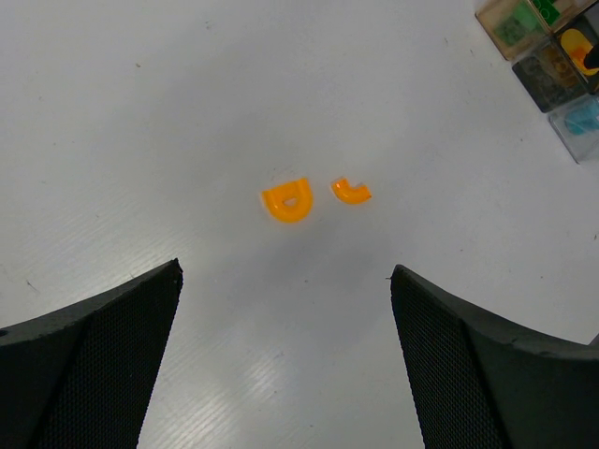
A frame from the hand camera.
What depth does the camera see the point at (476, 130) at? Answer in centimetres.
The camera is 43.4 cm from the point at (476, 130).
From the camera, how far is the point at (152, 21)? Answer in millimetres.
That's 364 mm.
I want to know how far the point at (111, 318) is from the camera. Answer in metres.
Its depth is about 0.096 m.
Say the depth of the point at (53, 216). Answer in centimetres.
Close to 32.9 cm.
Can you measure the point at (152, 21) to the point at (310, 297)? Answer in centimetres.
roughly 32.1 cm
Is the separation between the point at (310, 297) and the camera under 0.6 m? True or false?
True.
